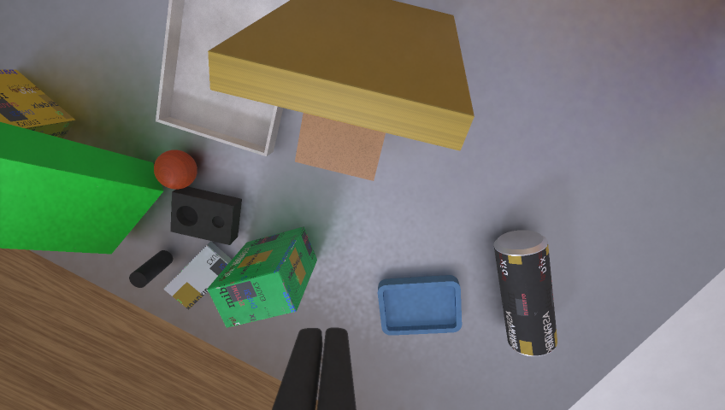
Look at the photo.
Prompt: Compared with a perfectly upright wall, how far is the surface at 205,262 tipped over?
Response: roughly 90 deg

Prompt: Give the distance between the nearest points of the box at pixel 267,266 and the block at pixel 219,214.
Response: roughly 12 mm

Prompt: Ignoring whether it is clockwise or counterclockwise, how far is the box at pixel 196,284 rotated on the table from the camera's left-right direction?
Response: roughly 44 deg

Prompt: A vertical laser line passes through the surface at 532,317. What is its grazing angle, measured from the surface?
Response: roughly 83 deg

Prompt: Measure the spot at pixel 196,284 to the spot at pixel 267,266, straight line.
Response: roughly 159 mm

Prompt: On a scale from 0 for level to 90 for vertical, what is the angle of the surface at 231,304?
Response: roughly 0 deg

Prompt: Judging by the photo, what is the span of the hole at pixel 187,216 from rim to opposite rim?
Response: roughly 25 mm

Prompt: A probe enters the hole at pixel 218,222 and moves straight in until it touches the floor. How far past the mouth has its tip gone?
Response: roughly 5 mm

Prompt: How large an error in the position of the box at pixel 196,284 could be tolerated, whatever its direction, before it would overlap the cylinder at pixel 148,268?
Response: roughly 15 mm

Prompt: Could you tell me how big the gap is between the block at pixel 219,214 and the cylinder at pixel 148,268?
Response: roughly 44 mm

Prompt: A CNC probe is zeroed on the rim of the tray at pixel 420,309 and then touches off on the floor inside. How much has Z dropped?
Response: roughly 8 mm

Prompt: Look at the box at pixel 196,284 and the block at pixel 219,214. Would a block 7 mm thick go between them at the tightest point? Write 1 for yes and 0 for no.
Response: 1

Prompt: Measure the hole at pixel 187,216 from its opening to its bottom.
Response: roughly 13 mm

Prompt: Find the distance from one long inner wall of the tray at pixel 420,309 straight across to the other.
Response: roughly 58 mm

